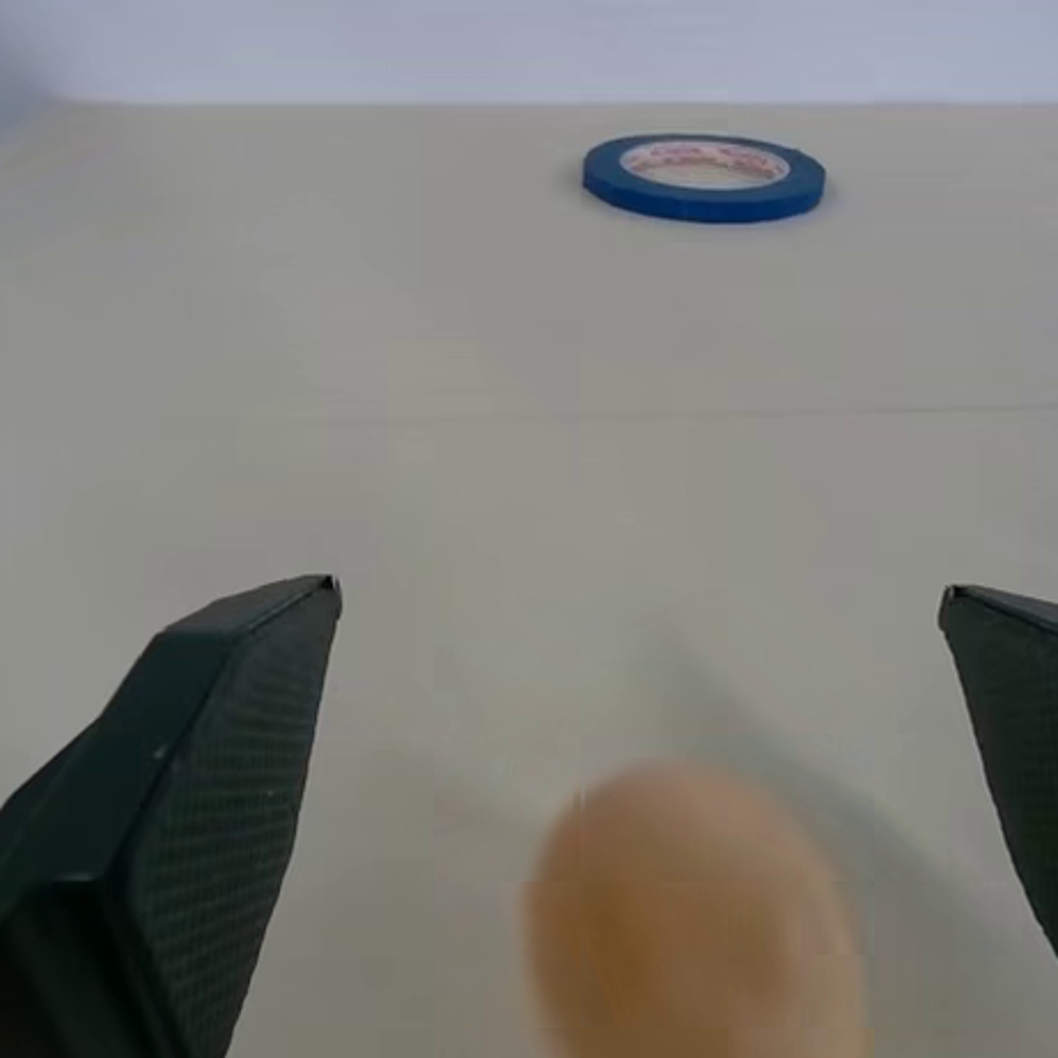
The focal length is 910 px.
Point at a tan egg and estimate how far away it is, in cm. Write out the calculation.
Position in the image: (696, 958)
Edge pixels: (526, 932), (852, 932)
Apparent span = 852 − 526 = 326 px
Real span ≈ 4.0 cm
Depth = focal length × real span ÷ apparent span = 910 × 4.0 ÷ 326 = 11.2 cm
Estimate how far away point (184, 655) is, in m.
0.07
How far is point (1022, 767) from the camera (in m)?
0.09
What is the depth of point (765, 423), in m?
0.25
